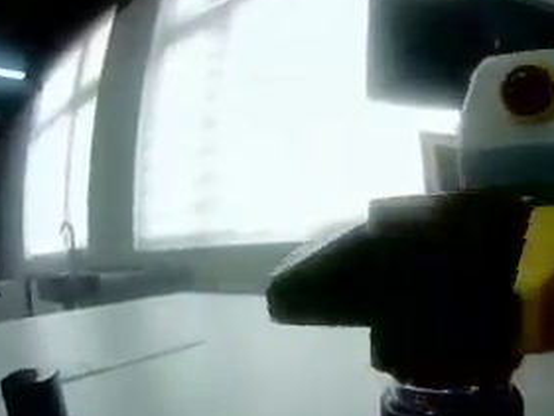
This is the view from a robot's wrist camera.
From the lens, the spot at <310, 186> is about one hundred fifty-seven centimetres away.
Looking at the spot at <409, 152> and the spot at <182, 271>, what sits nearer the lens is the spot at <409, 152>.
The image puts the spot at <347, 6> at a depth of one hundred fifty-six centimetres.
